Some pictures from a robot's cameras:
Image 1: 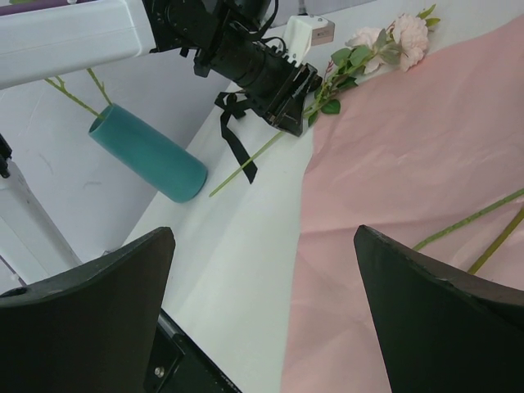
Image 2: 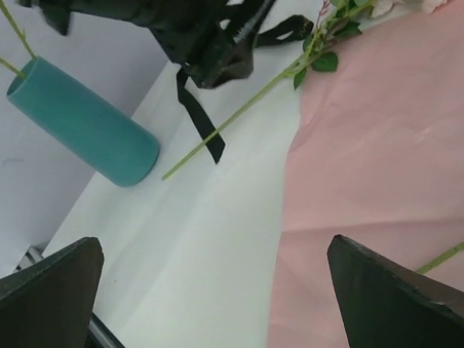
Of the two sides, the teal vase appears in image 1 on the left.
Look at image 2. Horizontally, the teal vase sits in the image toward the left.
